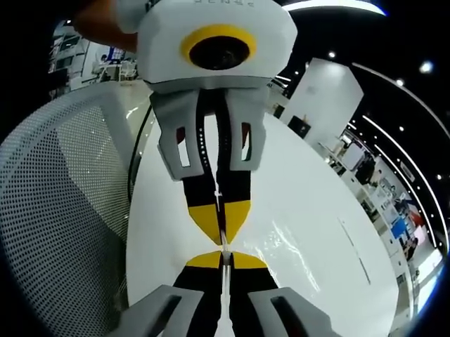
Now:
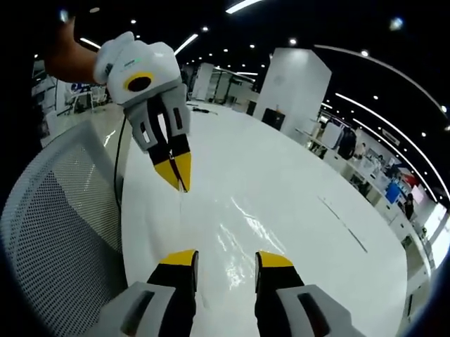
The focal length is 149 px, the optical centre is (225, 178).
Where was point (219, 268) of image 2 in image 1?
hidden
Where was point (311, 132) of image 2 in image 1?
[333, 149]
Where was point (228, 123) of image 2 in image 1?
hidden
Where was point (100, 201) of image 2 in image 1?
[108, 180]
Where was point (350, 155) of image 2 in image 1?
[366, 181]
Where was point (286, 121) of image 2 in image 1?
[311, 132]
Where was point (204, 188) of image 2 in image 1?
hidden
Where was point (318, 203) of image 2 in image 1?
[337, 226]
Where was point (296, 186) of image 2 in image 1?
[320, 203]
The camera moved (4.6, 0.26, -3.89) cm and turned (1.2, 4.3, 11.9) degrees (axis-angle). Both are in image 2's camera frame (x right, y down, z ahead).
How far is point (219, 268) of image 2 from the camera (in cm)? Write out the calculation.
Match in image 1: hidden, so can't triangulate
Depth by eye ≈ 19.6 cm
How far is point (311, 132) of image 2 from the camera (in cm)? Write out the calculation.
Match in image 1: (333, 149)
Lens distortion: too large to triangulate
Depth by eye ≈ 214.4 cm
